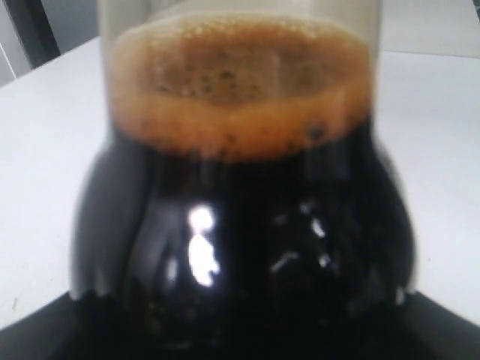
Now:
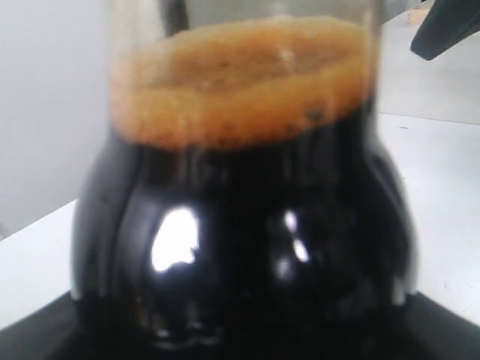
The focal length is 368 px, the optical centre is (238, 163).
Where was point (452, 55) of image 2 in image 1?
out of view
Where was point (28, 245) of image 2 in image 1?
out of view
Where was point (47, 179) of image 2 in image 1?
out of view
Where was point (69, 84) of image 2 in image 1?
out of view
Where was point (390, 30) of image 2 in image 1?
out of view
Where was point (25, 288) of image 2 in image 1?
out of view
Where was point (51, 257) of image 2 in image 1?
out of view
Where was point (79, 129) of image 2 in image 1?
out of view
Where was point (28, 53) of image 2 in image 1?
out of view
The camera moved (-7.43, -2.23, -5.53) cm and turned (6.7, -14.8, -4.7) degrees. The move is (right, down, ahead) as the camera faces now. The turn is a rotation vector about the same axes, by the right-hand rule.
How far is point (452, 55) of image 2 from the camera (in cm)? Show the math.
In image 1: out of view, so can't triangulate
Estimated depth ≈ 100.1 cm
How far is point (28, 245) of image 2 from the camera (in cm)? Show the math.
In image 1: out of view, so can't triangulate
Estimated depth ≈ 50.0 cm
